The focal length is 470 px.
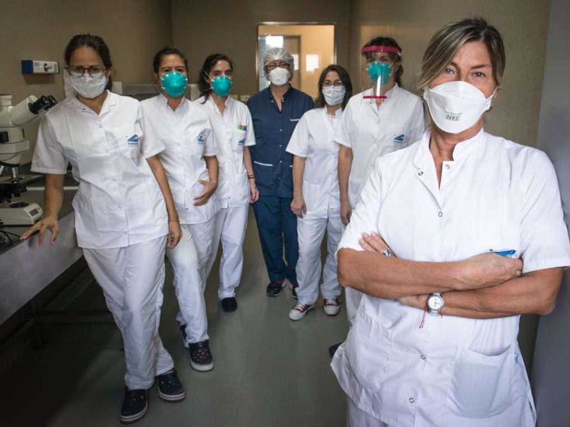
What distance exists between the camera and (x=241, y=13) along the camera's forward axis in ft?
19.6

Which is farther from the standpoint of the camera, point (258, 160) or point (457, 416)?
point (258, 160)

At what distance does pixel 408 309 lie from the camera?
103 centimetres

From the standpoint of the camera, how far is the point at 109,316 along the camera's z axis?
2.49m

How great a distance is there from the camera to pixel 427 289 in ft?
3.20

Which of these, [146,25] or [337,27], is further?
[337,27]

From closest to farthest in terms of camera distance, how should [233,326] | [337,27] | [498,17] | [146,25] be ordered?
1. [498,17]
2. [233,326]
3. [146,25]
4. [337,27]

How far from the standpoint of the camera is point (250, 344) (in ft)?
8.00

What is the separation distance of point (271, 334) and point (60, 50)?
2.37 meters

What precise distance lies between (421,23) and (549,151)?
1656mm

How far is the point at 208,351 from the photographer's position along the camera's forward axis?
2231mm

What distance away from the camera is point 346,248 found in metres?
1.11

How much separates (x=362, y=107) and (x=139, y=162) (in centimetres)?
104

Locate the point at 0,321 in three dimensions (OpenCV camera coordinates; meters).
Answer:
(-0.91, 0.34, 1.50)

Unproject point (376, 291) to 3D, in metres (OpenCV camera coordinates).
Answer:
(0.20, 0.17, 1.03)

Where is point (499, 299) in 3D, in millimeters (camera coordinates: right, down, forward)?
(432, 173, 933)

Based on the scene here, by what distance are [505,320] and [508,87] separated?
852 millimetres

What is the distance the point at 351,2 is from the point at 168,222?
15.8 ft

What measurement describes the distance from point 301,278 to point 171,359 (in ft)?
2.93

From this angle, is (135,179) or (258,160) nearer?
(135,179)

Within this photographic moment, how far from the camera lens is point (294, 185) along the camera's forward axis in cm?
266

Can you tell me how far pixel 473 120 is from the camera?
40.7 inches

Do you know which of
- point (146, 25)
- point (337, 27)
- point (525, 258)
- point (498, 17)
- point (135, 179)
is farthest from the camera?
point (337, 27)
